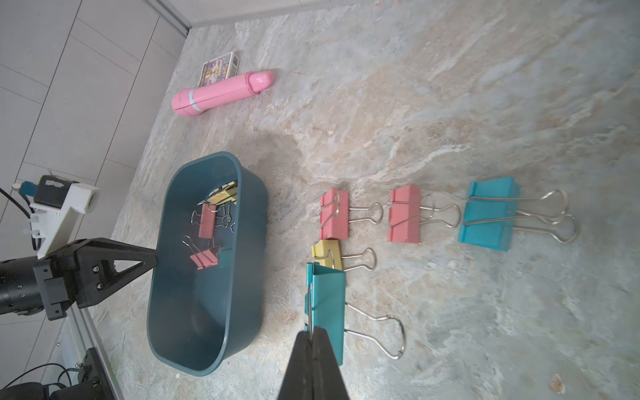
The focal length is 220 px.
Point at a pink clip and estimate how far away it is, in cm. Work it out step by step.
Location: (405, 196)
Opposite edges: (403, 242), (406, 185)
Size in the image = sqrt((406 - 403)**2 + (242 - 185)**2) = 57 px
Actual size ~ 5.0 cm
Distance = focal length * actual size / size in the image = 220 * 5.0 / 57 = 19.3 cm
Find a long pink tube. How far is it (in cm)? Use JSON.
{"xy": [192, 100], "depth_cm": 41.3}
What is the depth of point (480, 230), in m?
0.18
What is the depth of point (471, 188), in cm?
19.6
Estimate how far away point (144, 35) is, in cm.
56.5
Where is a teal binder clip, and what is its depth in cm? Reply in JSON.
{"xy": [492, 213], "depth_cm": 17.4}
